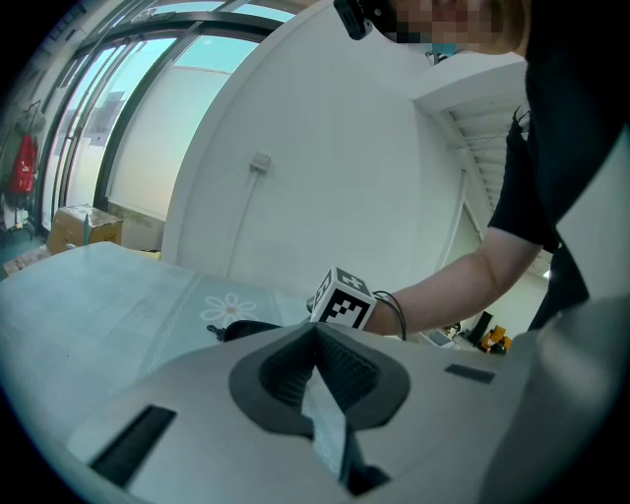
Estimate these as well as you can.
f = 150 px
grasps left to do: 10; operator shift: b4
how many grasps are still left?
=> there are 10 grasps left to do.
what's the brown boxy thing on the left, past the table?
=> a cardboard box
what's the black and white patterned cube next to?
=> it's next to the person's wrist.
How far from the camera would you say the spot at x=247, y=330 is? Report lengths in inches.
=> Approx. 10.4 inches.
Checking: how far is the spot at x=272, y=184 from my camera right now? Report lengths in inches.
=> Approx. 27.3 inches.
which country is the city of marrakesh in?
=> marrakesh is in morocco.
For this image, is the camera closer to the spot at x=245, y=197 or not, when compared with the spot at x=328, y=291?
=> Nope.
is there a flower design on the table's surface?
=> yes, there's a pale flower design on it.
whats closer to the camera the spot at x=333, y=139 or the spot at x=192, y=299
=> The spot at x=192, y=299.
